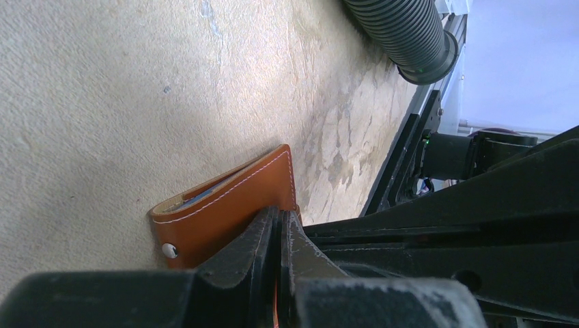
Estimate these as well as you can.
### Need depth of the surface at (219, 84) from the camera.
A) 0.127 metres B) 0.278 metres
A

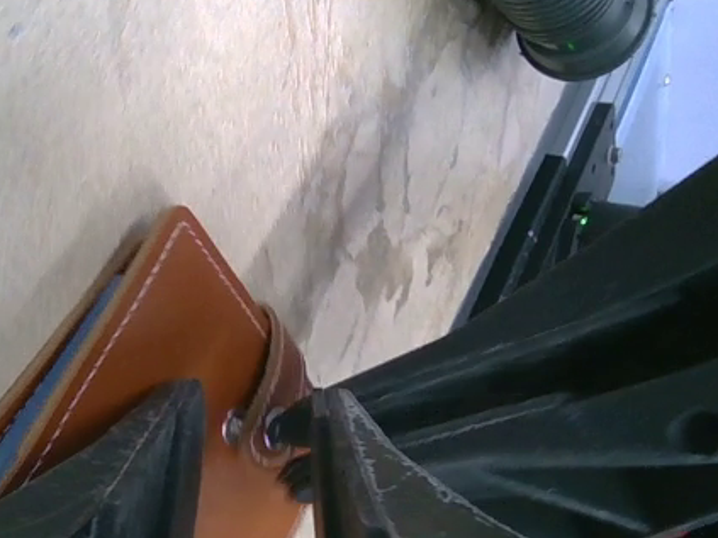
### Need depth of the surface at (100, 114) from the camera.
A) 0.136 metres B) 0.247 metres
A

